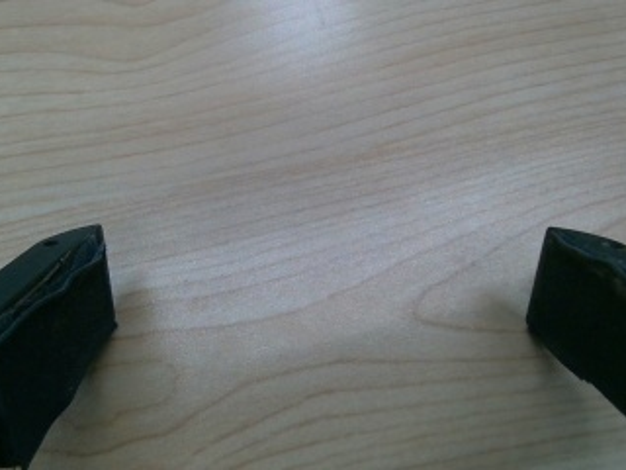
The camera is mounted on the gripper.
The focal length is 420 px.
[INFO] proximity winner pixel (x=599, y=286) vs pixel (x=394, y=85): pixel (x=599, y=286)
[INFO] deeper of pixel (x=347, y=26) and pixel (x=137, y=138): pixel (x=347, y=26)
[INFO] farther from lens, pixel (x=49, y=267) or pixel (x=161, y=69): pixel (x=161, y=69)
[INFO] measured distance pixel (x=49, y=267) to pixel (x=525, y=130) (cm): 15.5
